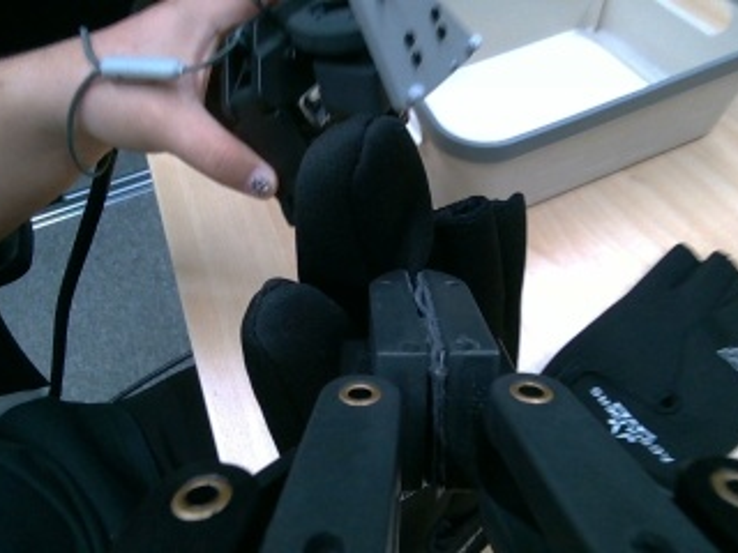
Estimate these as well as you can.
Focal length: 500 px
Query: depth check: the point at 81,309 beyond the point at 667,125? Yes or no?
Result: yes
Query: Depth-wise, the point at 556,275 or the point at 289,157: which comes first?
Result: the point at 289,157
Query: Give the range difference of the point at 63,148 relative to the point at 570,425. A rough figure will do.
Result: 8 inches
Query: Need depth of the point at 676,298 from the camera. A rough figure will do.
Result: 12 inches
